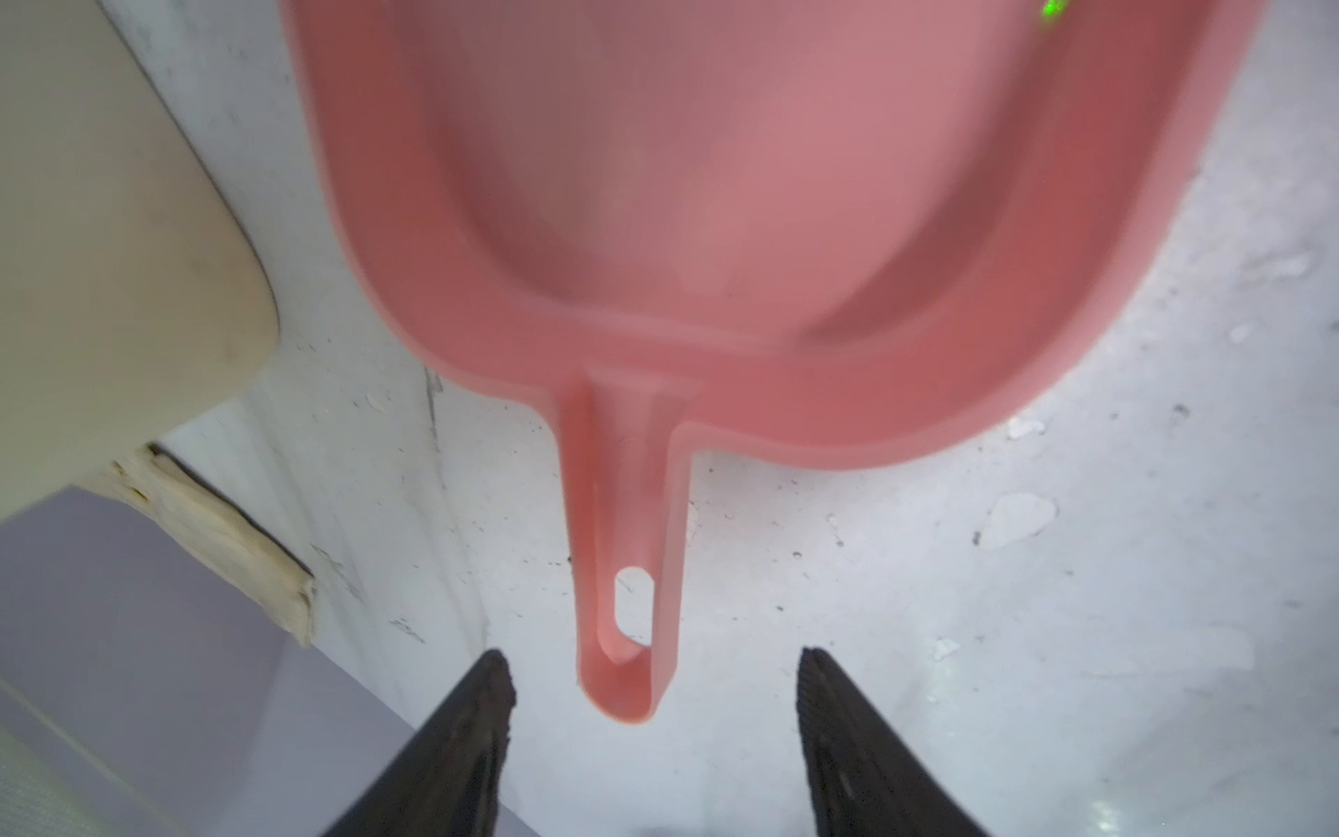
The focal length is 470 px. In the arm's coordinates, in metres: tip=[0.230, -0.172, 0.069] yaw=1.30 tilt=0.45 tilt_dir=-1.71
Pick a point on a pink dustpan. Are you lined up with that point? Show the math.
Pink dustpan: pixel (760, 228)
Where the gripper would land: (734, 509)
Error right in the picture ≈ 0.000 m
Error up in the picture ≈ 0.074 m
Picture right, in the arm's axes = (cos(yaw), sin(yaw)) = (cos(1.30), sin(1.30)) = (0.267, 0.964)
Picture up, in the arm's axes = (-sin(yaw), cos(yaw)) = (-0.964, 0.267)
Move = error right × picture right + error up × picture up = 0.000 × (0.267, 0.964) + 0.074 × (-0.964, 0.267) = (-0.071, 0.020) m
Goal = tip + move = (0.230, -0.172) + (-0.071, 0.020) = (0.159, -0.152) m
Distance to move = √((-0.071)² + 0.020²) = 0.074 m
Lined up (within 0.02 m)? 0.074 ≥ 0.02, so no
